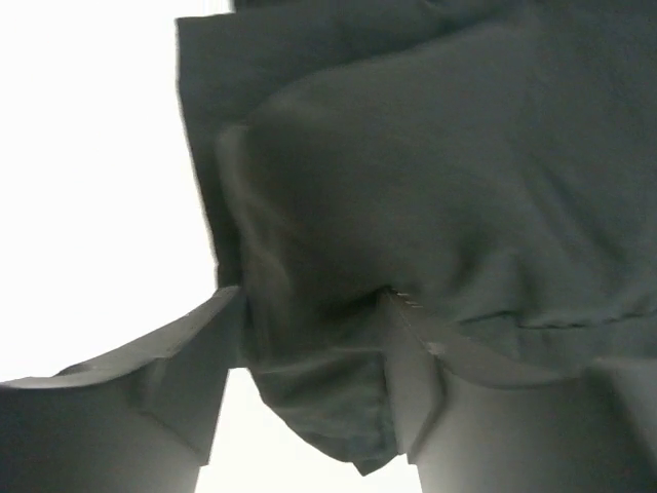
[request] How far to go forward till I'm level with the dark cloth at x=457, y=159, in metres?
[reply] Roughly 0.06 m.
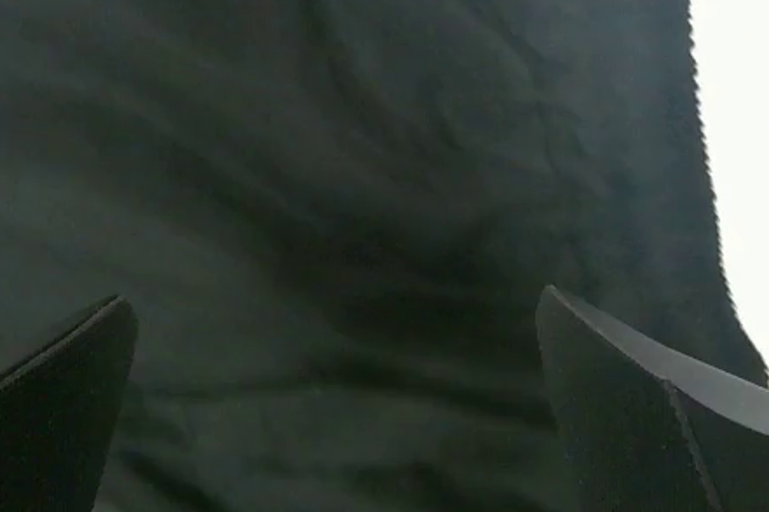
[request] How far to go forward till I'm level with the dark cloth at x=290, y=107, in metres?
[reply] Roughly 0.10 m.
